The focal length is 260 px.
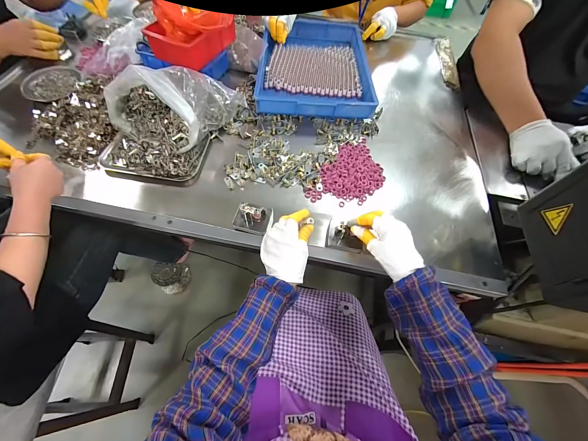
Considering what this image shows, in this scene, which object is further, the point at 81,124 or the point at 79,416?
the point at 79,416

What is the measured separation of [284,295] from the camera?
0.396 meters

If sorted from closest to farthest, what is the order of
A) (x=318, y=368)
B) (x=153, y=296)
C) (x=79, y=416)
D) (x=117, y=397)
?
(x=318, y=368)
(x=79, y=416)
(x=117, y=397)
(x=153, y=296)

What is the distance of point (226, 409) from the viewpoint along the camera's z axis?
30.7 cm

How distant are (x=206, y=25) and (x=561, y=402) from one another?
5.068ft

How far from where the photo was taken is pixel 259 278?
408 mm

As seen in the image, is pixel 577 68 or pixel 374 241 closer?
pixel 374 241

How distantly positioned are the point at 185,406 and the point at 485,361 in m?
0.360

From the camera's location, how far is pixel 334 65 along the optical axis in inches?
28.71

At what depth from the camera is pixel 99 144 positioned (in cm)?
55.3

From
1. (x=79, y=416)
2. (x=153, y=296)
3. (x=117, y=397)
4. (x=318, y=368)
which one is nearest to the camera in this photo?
(x=318, y=368)

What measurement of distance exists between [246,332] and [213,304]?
89.1 cm

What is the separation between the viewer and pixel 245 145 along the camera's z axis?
57.7cm

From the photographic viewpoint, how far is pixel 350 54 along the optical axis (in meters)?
0.758

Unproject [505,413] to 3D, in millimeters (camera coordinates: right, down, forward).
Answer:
(242, 220, 293)

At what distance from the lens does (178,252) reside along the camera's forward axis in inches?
39.66

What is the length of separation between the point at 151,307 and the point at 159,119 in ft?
2.912

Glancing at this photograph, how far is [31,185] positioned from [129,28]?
1.708 ft

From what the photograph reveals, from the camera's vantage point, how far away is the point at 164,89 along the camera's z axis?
19.05 inches

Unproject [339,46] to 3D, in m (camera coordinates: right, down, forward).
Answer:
(0.138, -0.532, 0.783)

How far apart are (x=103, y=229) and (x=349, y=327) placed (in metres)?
0.649

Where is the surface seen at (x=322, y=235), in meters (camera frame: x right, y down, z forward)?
(0.068, 0.034, 0.605)
